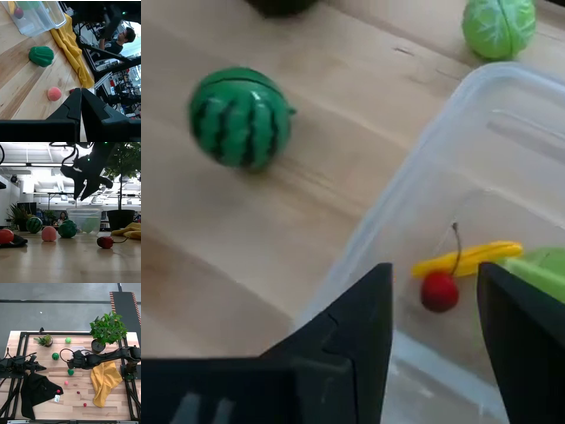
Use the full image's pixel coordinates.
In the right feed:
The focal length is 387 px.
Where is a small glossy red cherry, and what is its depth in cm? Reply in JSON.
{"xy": [439, 290], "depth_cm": 21.9}
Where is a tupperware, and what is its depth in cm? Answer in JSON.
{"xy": [537, 224], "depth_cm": 24.3}
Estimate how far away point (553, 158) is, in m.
0.261
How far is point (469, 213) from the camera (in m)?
0.247
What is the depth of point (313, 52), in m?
0.306
